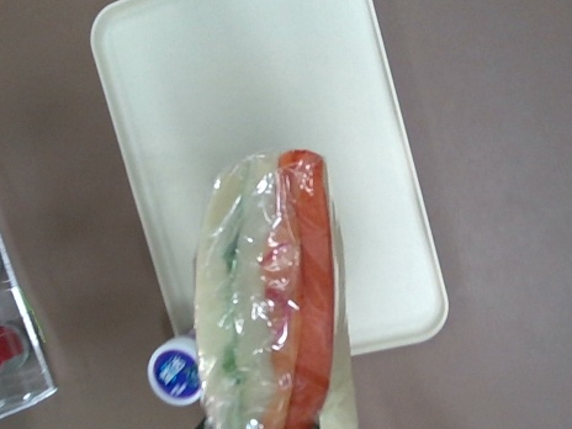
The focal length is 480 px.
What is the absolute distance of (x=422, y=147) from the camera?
16.62 inches

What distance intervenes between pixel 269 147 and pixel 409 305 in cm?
19.6

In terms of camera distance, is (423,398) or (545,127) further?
(423,398)

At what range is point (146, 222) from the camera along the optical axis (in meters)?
0.484

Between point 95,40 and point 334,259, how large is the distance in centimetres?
44.3

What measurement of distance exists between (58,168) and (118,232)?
0.310 feet

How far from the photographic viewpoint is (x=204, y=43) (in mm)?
460

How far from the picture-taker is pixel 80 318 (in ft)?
1.679

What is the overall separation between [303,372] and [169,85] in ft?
1.331

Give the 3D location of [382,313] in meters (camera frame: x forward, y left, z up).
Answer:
(0.437, -0.090, -0.093)

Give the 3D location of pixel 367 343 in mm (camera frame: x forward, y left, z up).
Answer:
(441, -78, -122)

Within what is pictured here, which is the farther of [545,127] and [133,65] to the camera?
[133,65]

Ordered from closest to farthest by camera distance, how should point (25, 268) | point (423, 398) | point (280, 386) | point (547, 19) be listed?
1. point (280, 386)
2. point (547, 19)
3. point (423, 398)
4. point (25, 268)

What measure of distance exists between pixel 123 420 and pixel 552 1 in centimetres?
57.6

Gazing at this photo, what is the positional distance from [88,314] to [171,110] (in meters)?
0.236

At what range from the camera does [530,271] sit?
407 millimetres

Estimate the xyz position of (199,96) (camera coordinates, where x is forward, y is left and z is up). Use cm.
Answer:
(46.5, 8.3, 11.2)

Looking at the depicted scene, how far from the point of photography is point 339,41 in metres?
0.432

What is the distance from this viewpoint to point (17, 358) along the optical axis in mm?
505

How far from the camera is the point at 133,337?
1.637ft

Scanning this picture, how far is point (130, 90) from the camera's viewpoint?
48.0 centimetres

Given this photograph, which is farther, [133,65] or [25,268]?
[25,268]

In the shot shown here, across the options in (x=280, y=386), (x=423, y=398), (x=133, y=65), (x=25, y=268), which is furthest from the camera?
(x=25, y=268)
